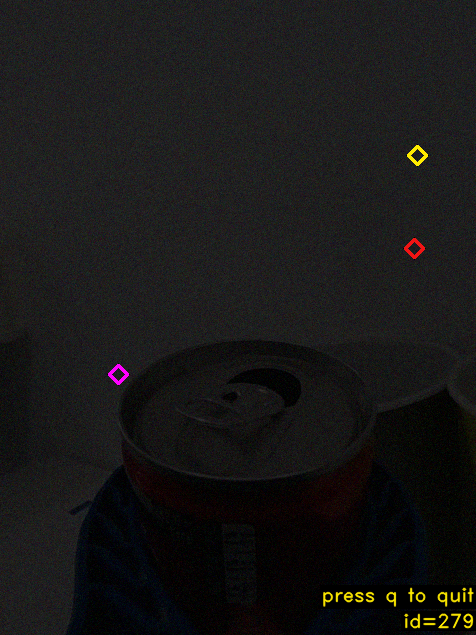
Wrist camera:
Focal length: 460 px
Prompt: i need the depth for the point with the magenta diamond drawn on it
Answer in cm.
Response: 75.4

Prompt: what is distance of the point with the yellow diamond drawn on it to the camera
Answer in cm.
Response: 40.4

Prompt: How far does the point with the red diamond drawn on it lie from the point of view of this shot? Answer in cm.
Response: 41.8

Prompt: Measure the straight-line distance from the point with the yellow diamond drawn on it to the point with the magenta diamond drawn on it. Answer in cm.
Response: 55.3

